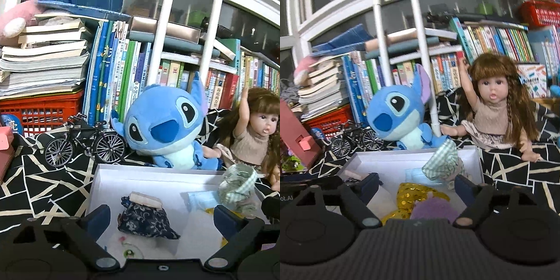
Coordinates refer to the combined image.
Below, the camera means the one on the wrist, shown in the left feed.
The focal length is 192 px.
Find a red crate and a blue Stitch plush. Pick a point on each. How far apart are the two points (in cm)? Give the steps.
Red crate: pixel (39, 112), depth ≈ 33.4 cm
Blue Stitch plush: pixel (167, 133), depth ≈ 31.0 cm
Difference across the image ≈ 27.4 cm
Depth difference = 33.4 - 31.0 = 2.4 cm
Total distance = √(difference across the image² + depth difference²) = √(27.4² + 2.4²) = 27.5 cm
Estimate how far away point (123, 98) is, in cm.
39.7
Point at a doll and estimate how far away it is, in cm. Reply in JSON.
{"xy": [256, 136], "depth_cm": 40.6}
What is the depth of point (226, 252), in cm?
6.5
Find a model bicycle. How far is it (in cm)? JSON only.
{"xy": [85, 143], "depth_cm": 37.5}
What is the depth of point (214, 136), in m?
0.485
